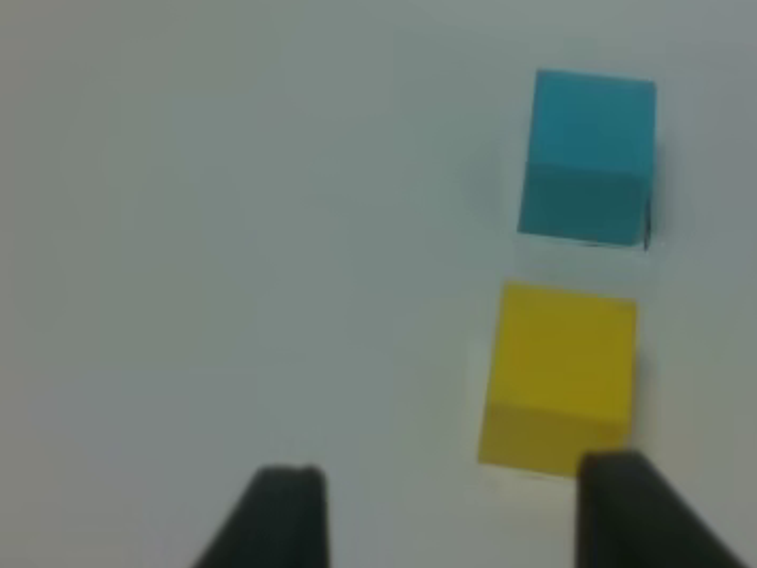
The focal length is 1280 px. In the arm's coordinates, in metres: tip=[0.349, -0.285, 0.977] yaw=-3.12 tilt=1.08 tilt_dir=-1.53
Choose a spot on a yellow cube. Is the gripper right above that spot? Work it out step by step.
Yellow cube: at (560, 377)
Going straight down, the gripper lands: below the picture
Offset right in the picture ~ 0.037 m
Offset up in the picture ~ 0.139 m
Picture right, in the arm's axes = (cos(yaw), sin(yaw)) = (cos(-3.12), sin(-3.12)) = (-1.000, -0.022)
Picture up, in the arm's axes = (-sin(yaw), cos(yaw)) = (0.022, -1.000)
Move = offset right * picture right + offset up * picture up = 0.037 * (-1.000, -0.022) + 0.139 * (0.022, -1.000) = (-0.034, -0.140) m
Target = tip + move = (0.349, -0.285) + (-0.034, -0.140) = (0.315, -0.425) m
Distance to move = sqrt((-0.034)**2 + (-0.140)**2) = 0.144 m
Lined up (within 0.02 m)? 0.144 >= 0.02, so no
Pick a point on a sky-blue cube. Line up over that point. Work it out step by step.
Sky-blue cube: at (587, 154)
Going straight down, the gripper lands: below the picture
Offset right in the picture ~ 0.054 m
Offset up in the picture ~ 0.220 m
Picture right, in the arm's axes = (cos(yaw), sin(yaw)) = (cos(-3.12), sin(-3.12)) = (-1.000, -0.022)
Picture up, in the arm's axes = (-sin(yaw), cos(yaw)) = (0.022, -1.000)
Move = offset right * picture right + offset up * picture up = 0.054 * (-1.000, -0.022) + 0.220 * (0.022, -1.000) = (-0.049, -0.221) m
Target = tip + move = (0.349, -0.285) + (-0.049, -0.221) = (0.300, -0.506) m
Distance to move = sqrt((-0.049)**2 + (-0.221)**2) = 0.226 m
Lined up before the move (within 0.02 m)? 0.226 >= 0.02, so no
